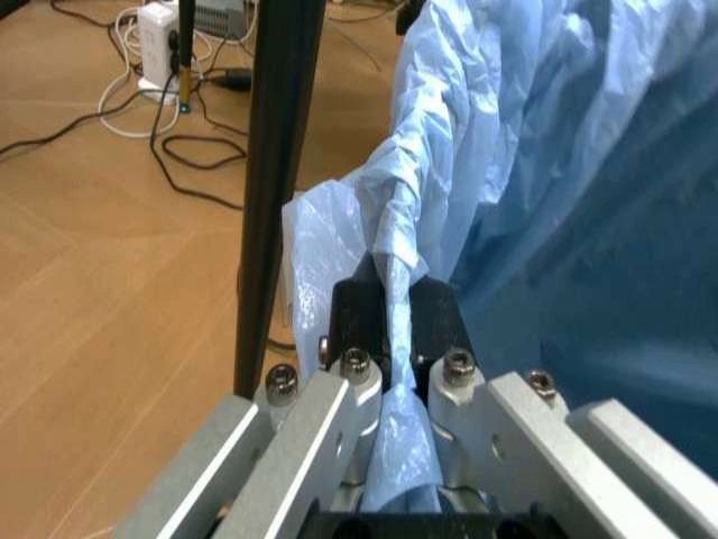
I need to know if the surface at column 384, row 83 is closer than 80 centimeters to the camera. Return a boolean. -> false
I need to know if the surface at column 43, row 268 is closer than 30 centimeters to the camera. Return a boolean. -> false
I need to know if the surface at column 95, row 435 is closer than 20 centimeters to the camera. Return a boolean. -> false
I need to know if the surface at column 518, row 303 is closer than 9 centimeters to the camera. Return a boolean. -> false
I need to know if the surface at column 281, row 356 is closer than 150 centimeters to the camera. Return a boolean. -> true
I need to know if the surface at column 425, row 200 is closer than 20 centimeters to the camera. Return a boolean. -> true
From where this photo was taken, how far away is the surface at column 368, row 45? Tell me briefly. -> The camera is 156.7 centimeters from the surface at column 368, row 45.
